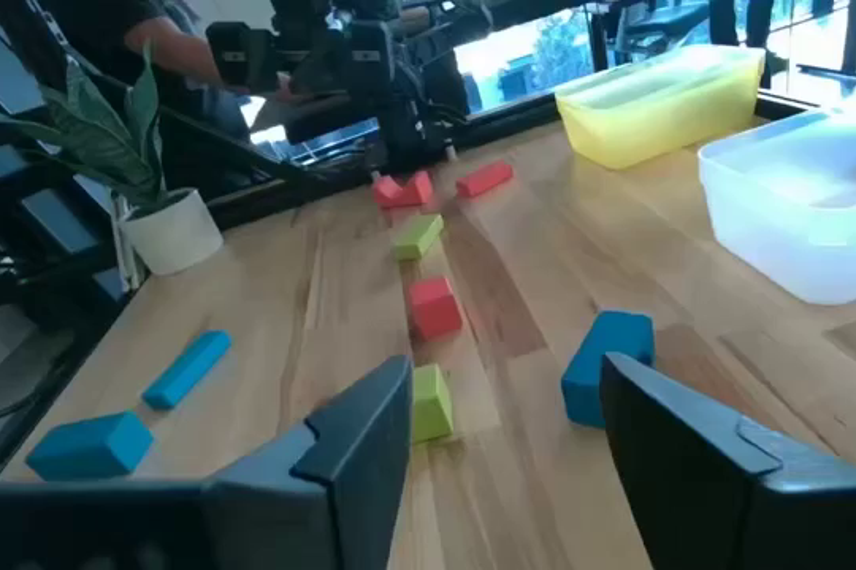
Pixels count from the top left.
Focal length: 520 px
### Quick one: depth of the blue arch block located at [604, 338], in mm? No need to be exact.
280 millimetres

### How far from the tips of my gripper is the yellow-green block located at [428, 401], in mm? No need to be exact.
178 millimetres

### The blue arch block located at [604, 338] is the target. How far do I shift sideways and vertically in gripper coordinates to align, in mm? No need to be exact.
Right 67 millimetres and down 69 millimetres

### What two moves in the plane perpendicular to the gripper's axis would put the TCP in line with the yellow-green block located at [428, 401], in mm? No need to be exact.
Left 29 millimetres and down 100 millimetres

